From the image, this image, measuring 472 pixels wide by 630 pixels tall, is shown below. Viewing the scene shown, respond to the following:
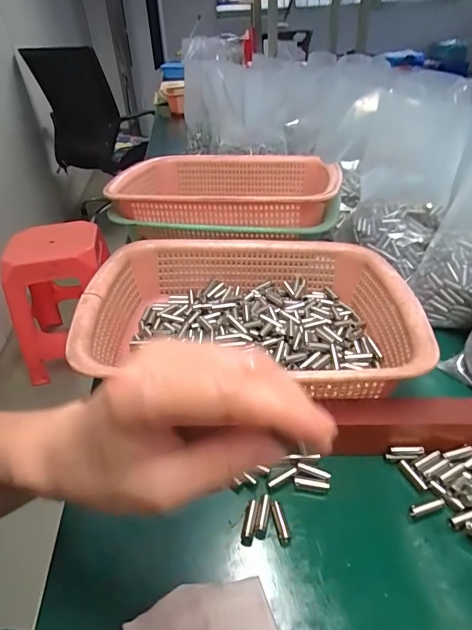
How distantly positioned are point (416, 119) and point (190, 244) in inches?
12.48

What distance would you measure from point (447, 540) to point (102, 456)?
24.3 cm

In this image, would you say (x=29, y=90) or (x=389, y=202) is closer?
(x=389, y=202)

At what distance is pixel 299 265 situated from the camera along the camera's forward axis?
47.3 cm

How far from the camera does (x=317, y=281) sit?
482 mm

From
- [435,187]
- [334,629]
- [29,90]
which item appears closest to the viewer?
[334,629]

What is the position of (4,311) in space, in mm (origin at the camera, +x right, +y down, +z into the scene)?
(-865, -16, 1522)

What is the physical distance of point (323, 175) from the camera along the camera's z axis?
579mm

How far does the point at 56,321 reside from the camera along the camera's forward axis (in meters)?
1.72

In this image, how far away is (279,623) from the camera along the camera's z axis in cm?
23.8

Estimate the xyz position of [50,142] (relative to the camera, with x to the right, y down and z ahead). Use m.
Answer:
(-1.010, -0.943, 2.179)

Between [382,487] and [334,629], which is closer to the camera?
[334,629]

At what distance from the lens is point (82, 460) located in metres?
0.16

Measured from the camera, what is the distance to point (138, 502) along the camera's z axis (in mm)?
159

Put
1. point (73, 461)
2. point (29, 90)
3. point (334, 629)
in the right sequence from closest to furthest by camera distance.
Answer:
point (73, 461)
point (334, 629)
point (29, 90)

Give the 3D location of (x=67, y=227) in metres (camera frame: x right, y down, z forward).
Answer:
(-0.591, -0.309, 1.419)

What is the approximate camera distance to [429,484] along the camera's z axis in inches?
11.71

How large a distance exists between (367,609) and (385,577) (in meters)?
0.02

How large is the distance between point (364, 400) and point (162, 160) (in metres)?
0.49

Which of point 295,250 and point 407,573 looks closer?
point 407,573

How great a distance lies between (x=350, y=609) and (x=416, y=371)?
0.16 metres

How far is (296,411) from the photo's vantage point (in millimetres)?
140
